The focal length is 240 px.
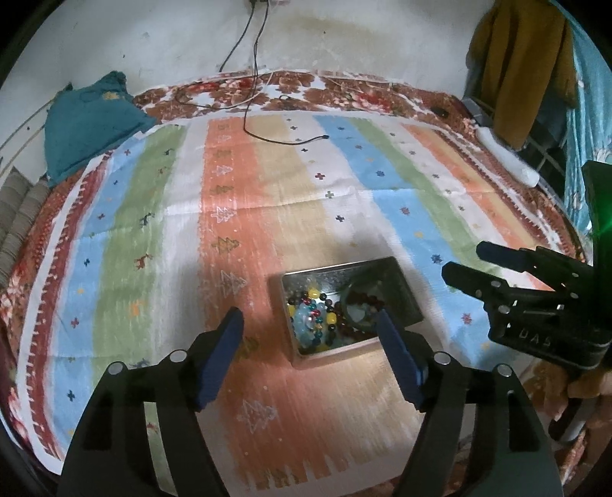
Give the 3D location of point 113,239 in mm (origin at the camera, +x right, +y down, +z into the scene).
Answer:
(-342, -23, 303)

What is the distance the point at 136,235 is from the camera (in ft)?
1.03

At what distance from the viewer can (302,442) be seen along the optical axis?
0.18m

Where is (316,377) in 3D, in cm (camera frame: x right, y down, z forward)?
(0.7, 14.0, 23.7)

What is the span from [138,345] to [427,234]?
1.620 ft

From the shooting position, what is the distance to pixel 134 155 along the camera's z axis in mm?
445

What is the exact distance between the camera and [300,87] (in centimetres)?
76.1

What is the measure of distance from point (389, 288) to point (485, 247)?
0.14m

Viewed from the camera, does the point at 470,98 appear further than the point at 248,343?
Yes

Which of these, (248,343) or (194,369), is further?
(248,343)

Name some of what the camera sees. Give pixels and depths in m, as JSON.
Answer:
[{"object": "tin", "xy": [402, 285], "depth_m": 0.262}, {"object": "beads", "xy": [318, 319], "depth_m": 0.275}]

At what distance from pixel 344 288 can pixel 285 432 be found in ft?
0.63

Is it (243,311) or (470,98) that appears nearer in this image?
(243,311)

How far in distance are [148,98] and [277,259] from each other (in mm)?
913

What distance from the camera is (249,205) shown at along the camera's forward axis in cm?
38.7

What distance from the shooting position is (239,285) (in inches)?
11.43

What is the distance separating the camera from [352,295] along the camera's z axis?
0.30 m

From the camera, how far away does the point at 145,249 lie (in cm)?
30.4
